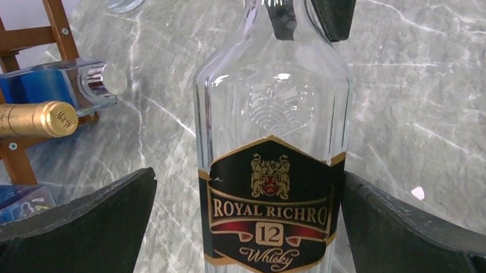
Pushed sideways the long way to the frame's border, which border does the gold-foil bottle at [30, 119] hit, left or right?

right

Would a small move of the gripper to the camera's right take it farther from the gold-foil bottle at [30, 119]?

yes

